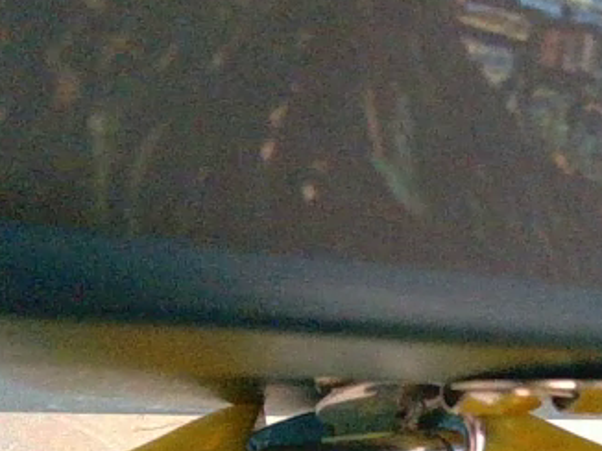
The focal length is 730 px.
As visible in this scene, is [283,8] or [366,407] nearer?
[283,8]

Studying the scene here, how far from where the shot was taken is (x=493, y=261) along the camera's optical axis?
0.183ft

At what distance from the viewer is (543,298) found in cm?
5.7

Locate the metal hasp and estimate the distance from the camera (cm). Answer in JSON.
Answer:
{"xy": [589, 387], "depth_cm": 7.0}

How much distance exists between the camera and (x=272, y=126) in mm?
53

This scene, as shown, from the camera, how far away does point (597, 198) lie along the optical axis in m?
0.060

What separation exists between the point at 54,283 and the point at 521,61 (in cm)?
4.0

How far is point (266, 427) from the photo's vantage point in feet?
0.278

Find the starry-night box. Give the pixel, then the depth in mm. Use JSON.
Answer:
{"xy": [333, 6], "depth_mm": 56}

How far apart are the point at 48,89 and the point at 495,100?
3.4 centimetres

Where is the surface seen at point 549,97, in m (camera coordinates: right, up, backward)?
(0.021, 0.011, -0.060)

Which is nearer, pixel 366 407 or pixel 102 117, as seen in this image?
pixel 102 117

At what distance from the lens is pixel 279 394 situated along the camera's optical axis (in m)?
0.084

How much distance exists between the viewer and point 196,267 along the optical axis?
0.160 ft

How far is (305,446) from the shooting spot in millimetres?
77

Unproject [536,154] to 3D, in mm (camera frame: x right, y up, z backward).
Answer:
(20, 6, -59)
